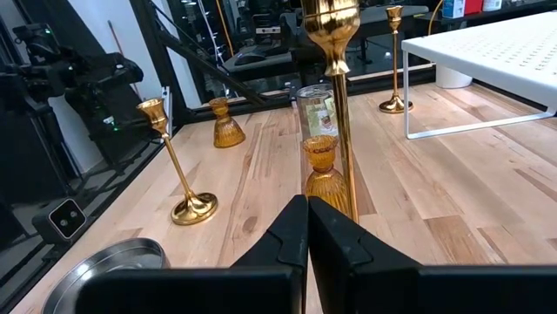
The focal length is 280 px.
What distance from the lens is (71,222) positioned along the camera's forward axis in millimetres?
390

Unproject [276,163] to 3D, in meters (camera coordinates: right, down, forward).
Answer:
(-0.012, 0.009, 0.483)

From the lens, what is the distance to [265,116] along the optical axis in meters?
0.715

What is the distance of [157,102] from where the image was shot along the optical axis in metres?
0.335

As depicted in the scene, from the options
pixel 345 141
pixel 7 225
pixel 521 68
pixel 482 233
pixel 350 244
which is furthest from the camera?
pixel 7 225

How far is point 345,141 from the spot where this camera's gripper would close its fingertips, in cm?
5.3

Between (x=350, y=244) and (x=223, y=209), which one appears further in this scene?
(x=223, y=209)

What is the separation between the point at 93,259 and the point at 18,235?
25.3cm

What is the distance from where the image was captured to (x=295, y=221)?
0.081 meters

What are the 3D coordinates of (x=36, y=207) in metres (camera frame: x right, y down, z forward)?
(-0.343, 0.068, 0.385)

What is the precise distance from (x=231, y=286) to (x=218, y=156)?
0.536 metres

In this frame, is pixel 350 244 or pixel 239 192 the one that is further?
pixel 239 192

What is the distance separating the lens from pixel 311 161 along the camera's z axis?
318 millimetres

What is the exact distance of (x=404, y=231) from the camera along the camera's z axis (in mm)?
298

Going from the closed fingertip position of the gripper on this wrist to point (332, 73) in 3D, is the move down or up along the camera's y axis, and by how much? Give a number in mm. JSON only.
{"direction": "up", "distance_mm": 56}

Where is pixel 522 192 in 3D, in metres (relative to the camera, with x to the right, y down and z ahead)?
(0.271, 0.039, 0.314)

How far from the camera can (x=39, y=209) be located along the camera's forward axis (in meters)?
0.383

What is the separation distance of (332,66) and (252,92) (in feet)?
2.134

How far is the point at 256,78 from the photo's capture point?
1.110 meters

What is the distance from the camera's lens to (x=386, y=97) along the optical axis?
67.3 centimetres

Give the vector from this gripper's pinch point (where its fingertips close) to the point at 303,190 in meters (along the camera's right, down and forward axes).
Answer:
(0.018, 0.028, 0.290)

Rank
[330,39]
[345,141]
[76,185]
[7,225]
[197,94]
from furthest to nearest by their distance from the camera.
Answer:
[197,94] → [76,185] → [7,225] → [345,141] → [330,39]

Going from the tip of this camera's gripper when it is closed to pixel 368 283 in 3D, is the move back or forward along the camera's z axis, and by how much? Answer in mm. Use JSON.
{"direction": "back", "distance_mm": 59}

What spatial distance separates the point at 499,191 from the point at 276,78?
2.975 ft

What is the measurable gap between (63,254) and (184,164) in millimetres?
238

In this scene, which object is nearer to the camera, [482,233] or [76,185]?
[482,233]
